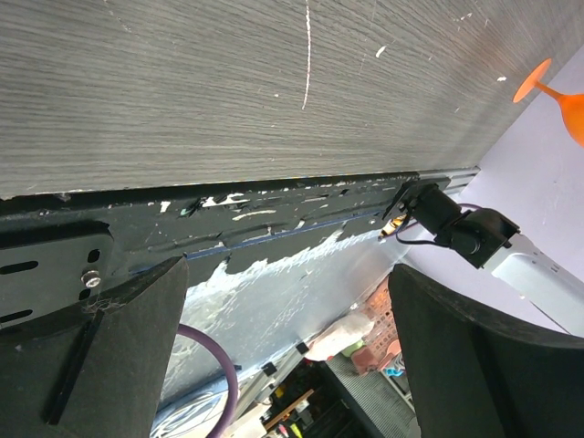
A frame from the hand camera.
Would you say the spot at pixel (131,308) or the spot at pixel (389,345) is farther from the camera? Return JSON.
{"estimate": "spot at pixel (389,345)"}
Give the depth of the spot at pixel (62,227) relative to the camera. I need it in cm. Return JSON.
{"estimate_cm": 18.1}
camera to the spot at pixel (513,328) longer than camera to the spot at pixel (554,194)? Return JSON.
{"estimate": false}
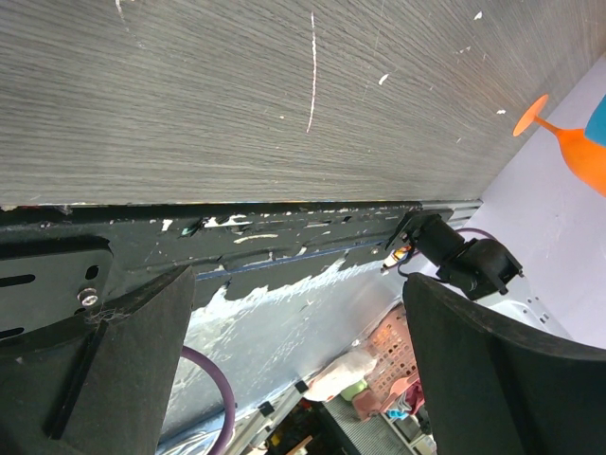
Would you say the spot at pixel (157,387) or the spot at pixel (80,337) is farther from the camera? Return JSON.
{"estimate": "spot at pixel (157,387)"}
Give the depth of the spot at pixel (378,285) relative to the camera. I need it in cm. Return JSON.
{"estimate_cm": 69.7}
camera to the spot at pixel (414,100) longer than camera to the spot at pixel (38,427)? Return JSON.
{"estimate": true}
